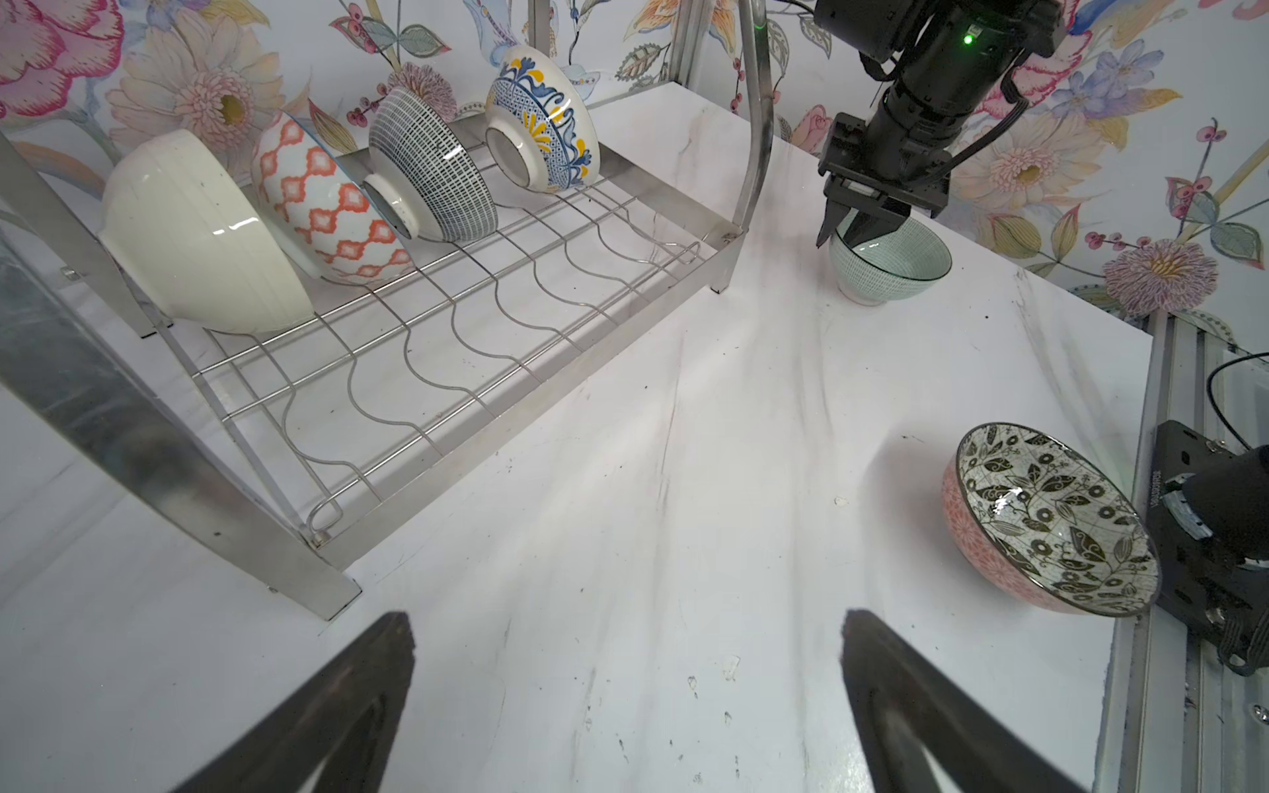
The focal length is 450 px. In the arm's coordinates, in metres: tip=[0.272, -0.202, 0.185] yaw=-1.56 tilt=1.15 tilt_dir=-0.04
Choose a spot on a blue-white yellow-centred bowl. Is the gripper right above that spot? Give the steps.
Blue-white yellow-centred bowl: pixel (539, 133)
Where the gripper would land: (588, 718)
Error right in the picture ≈ -0.060 m
Error up in the picture ≈ 0.364 m
Picture right, in the arm's axes = (cos(yaw), sin(yaw)) = (cos(-1.56), sin(-1.56)) = (0.011, -1.000)
Picture up, in the arm's axes = (-sin(yaw), cos(yaw)) = (1.000, 0.011)
Move = error right * picture right + error up * picture up = -0.060 * (0.011, -1.000) + 0.364 * (1.000, 0.011) = (0.363, 0.064) m
Goal = tip + move = (0.272, -0.202) + (0.363, 0.064) = (0.635, -0.138) m
Length of the move = sqrt(0.363^2 + 0.064^2) = 0.369 m
Lined up (within 0.02 m)? 0.369 >= 0.02, so no
